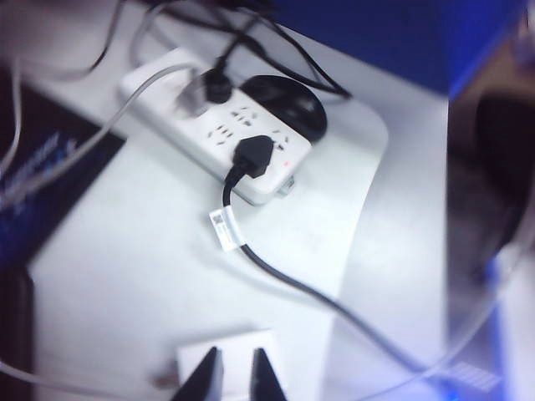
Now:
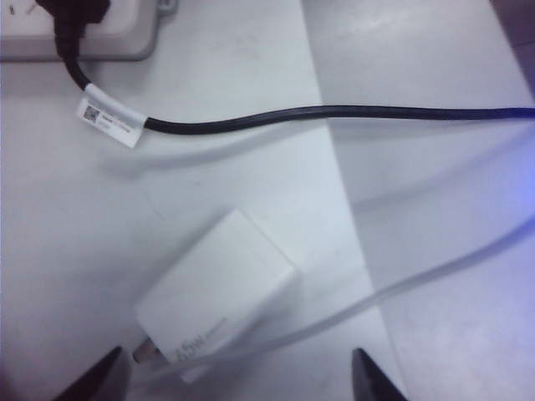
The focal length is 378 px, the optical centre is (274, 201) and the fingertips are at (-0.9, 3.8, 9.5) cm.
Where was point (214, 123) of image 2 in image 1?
[278, 271]
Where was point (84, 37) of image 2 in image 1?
[240, 179]
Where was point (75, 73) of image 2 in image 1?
[225, 195]
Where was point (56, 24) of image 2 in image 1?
[235, 166]
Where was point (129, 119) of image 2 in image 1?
[235, 237]
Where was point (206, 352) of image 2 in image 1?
out of view
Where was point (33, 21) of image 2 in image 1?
[218, 150]
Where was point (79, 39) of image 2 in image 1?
[239, 180]
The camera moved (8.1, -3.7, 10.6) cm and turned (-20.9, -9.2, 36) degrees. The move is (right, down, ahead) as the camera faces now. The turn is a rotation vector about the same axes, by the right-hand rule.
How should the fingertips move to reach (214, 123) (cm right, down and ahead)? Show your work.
Same point in image 1: (278, 271)
Lens distortion: small
Without the rotation = (278, 271) rotated by (20.9, 9.2, -36) degrees = (335, 105)
Shift in x = 335 - 214 = 121 px
Pixels from centre = 335 - 274 = 61 px
Depth = (focal length * move right - pixels from centre * move ahead) / shift = (378 * 8.1 - 61 * 10.6) / 121 = (3061.8 - 646.6) / 121 = 2415.2 / 121 = 20.0 cm
Right of the camera = (x - centre x) * depth / focal length = (214 - 274) * 20.0 / 378 = -3.2 cm
Down from the camera = (y - centre y) * depth / focal length = (123 - 201) * 20.0 / 378 = -4.1 cm
From the fingertips = (right, down, depth) - fingertips = (-3.2, -4.1, 20.0) - (-0.9, 3.8, 9.5) = (-2.3, -7.9, 10.5) cm
Between the fingers? no
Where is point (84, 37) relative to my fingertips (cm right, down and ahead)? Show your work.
Same point in image 1: (240, 179)
Lens distortion: small
Without the rotation = (240, 179) rotated by (20.9, 9.2, -36) degrees = (246, 49)
Shift in x = 246 - 84 = 162 px
Pixels from centre = 246 - 274 = -28 px
Depth = (focal length * move right - pixels from centre * move ahead) / shift = (378 * 8.1 - (-28) * 10.6) / 162 = (3061.8 - (-296.8)) / 162 = 3358.6 / 162 = 20.7 cm
Right of the camera = (x - centre x) * depth / focal length = (84 - 274) * 20.7 / 378 = -10.4 cm
Down from the camera = (y - centre y) * depth / focal length = (37 - 201) * 20.7 / 378 = -9.0 cm
From the fingertips = (right, down, depth) - fingertips = (-10.4, -9.0, 20.7) - (-0.9, 3.8, 9.5) = (-9.5, -12.8, 11.2) cm
Between the fingers? no
